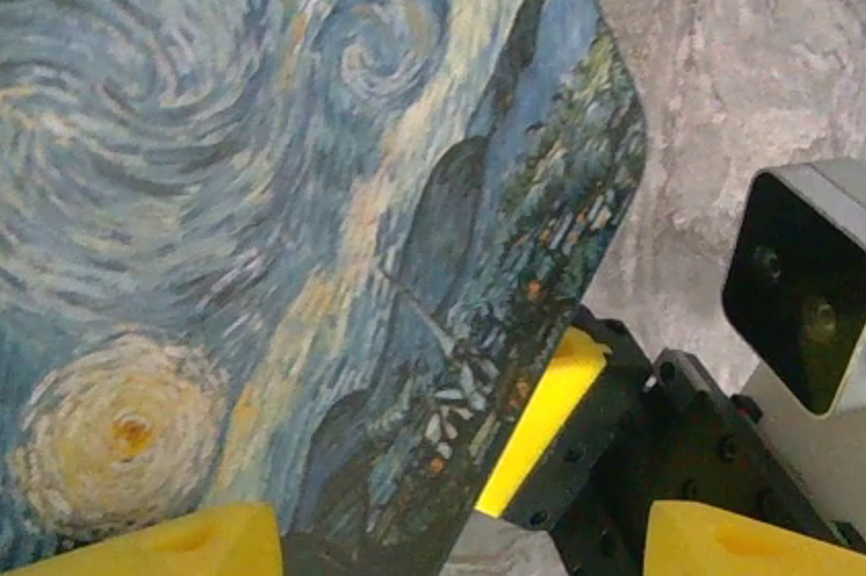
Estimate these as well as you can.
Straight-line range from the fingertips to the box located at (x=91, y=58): 0.067 metres.
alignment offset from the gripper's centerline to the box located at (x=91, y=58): Left 0.039 metres, then up 0.053 metres.
